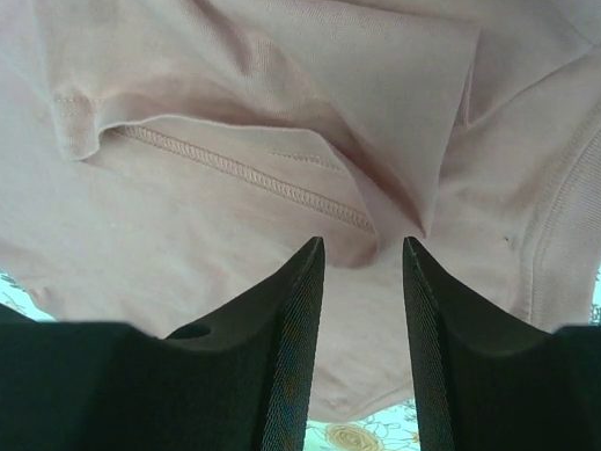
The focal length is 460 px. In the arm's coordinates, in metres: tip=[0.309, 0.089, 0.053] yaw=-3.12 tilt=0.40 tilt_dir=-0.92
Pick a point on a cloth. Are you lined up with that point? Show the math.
Cloth: pixel (235, 84)
Going straight down, the gripper lands at: (376, 211)
Gap right in the picture ≈ -0.053 m
Gap up in the picture ≈ 0.042 m
Picture right, in the arm's axes = (cos(yaw), sin(yaw)) = (cos(-3.12), sin(-3.12)) = (-1.000, -0.022)
Picture up, in the arm's axes = (-sin(yaw), cos(yaw)) = (0.022, -1.000)
Move = gap right · picture right + gap up · picture up = -0.053 · (-1.000, -0.022) + 0.042 · (0.022, -1.000) = (0.054, -0.041) m
New position = tip + move = (0.309, 0.089) + (0.054, -0.041) = (0.363, 0.048) m
Distance to move = √(0.054² + (-0.041)²) = 0.068 m
Lined up (within 0.02 m)? 0.068 ≥ 0.02, so no
